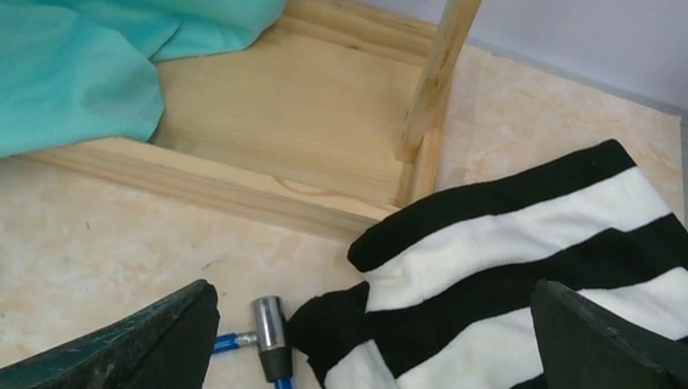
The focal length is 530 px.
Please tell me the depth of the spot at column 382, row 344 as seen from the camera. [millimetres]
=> Approx. 397 millimetres.
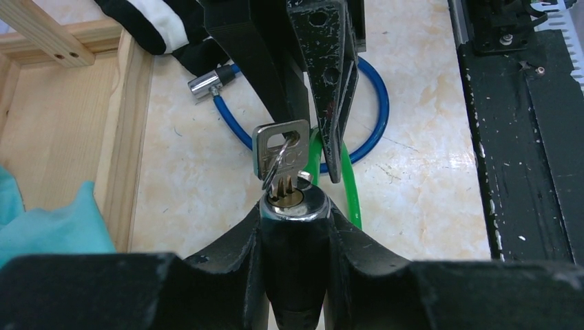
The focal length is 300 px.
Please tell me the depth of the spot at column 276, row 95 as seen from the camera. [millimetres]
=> Approx. 160 millimetres.
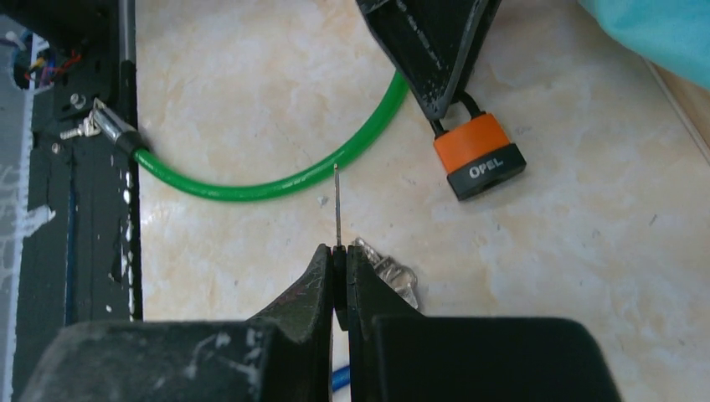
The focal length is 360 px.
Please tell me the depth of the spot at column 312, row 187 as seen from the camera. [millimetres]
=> Approx. 272 millimetres.
